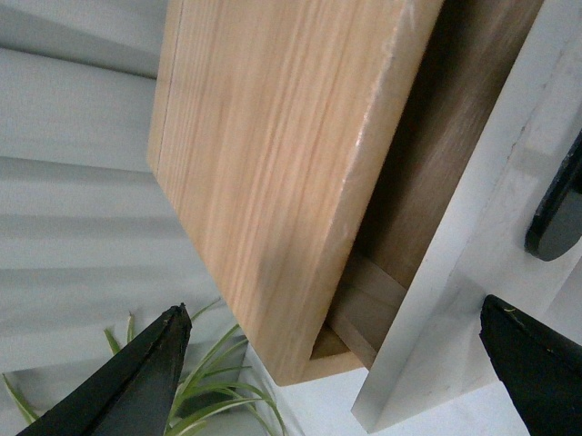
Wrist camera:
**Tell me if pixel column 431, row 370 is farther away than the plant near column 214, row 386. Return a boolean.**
false

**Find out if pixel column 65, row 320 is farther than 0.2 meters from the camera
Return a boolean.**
true

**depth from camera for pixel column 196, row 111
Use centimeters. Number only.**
20.3

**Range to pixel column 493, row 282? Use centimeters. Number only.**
9.8

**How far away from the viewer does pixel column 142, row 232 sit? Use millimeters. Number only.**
412

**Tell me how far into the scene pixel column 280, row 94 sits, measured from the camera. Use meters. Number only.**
0.124

